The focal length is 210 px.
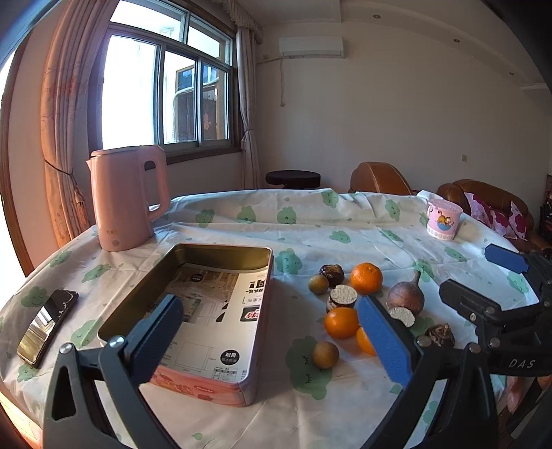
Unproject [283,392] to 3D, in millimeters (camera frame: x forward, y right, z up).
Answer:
(144, 11, -133)

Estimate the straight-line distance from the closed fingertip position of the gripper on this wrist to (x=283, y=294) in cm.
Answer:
14.3

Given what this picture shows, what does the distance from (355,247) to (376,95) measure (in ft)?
8.180

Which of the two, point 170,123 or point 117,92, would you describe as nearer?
point 117,92

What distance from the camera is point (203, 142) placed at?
5.732ft

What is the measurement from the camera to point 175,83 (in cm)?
128.6

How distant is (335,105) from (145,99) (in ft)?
6.657

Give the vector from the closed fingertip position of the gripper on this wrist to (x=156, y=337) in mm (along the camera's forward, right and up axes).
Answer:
(-55, -50, -10)

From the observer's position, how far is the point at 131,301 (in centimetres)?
19.1

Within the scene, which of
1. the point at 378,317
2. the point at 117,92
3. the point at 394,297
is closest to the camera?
the point at 378,317

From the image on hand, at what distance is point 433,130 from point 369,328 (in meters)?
2.896

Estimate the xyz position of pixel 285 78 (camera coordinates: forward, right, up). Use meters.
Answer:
(2.081, 0.188, 1.950)

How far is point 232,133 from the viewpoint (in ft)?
7.148

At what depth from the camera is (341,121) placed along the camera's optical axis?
2.134m

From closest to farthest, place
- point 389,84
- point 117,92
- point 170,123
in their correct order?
point 117,92, point 170,123, point 389,84

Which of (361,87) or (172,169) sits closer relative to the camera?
(172,169)

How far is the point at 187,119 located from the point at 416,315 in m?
1.988

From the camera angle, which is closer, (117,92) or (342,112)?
(117,92)

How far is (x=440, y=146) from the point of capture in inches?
70.99

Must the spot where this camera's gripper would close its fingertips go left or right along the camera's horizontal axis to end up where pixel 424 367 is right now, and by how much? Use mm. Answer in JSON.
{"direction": "right", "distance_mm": 53}

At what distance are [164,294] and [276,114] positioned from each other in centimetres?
261.3

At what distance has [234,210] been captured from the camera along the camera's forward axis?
48.5cm

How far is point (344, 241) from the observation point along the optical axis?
0.399 meters

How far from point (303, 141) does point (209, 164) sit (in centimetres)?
122.3

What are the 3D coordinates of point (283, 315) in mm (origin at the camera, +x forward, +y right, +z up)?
(233, 15, -92)

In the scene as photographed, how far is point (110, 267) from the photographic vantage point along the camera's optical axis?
0.310 m

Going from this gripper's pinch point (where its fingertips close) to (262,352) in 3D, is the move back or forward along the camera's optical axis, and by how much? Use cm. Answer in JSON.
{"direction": "forward", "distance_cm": 5.2}
